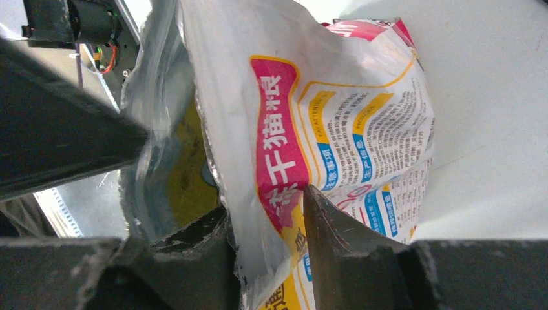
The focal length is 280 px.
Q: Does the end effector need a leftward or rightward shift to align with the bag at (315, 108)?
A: right
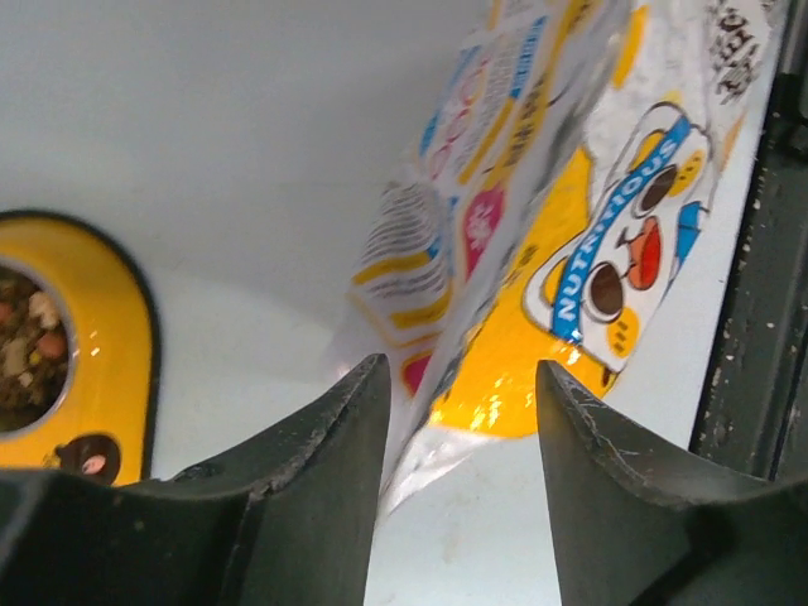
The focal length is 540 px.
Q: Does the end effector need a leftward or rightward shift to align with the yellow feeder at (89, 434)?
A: left
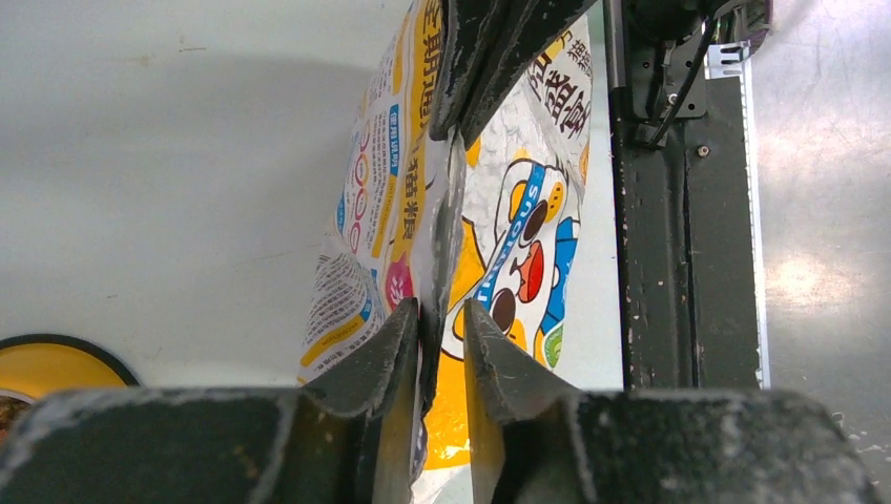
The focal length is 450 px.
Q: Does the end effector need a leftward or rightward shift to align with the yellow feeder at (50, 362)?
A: left
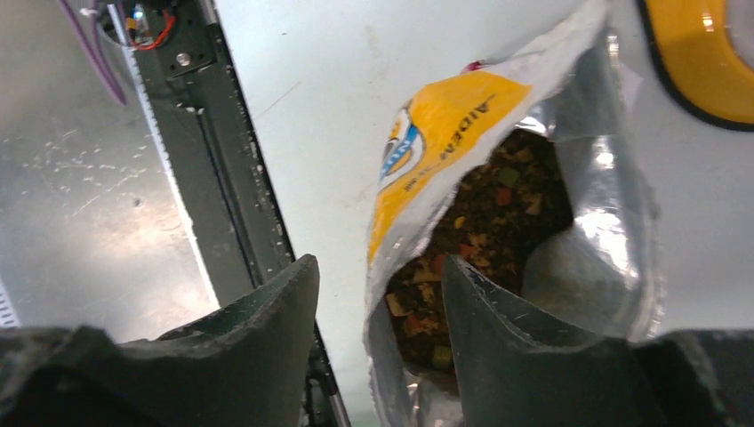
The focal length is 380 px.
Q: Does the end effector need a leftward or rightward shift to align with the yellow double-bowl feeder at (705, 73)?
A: right
